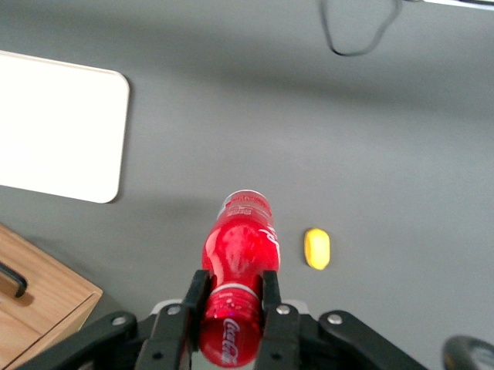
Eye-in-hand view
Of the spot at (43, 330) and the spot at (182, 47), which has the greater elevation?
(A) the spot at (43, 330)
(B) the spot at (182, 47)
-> (A)
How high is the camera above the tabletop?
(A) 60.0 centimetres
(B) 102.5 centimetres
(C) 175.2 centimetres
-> (A)
